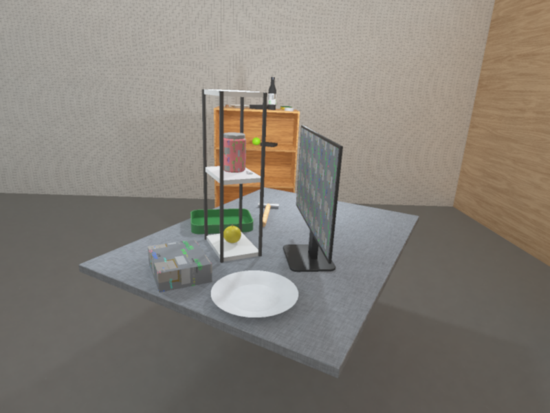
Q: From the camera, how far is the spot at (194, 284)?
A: 1.17 metres
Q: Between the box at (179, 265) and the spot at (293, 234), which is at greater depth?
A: the spot at (293, 234)
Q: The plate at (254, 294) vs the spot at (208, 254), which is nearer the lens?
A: the plate at (254, 294)
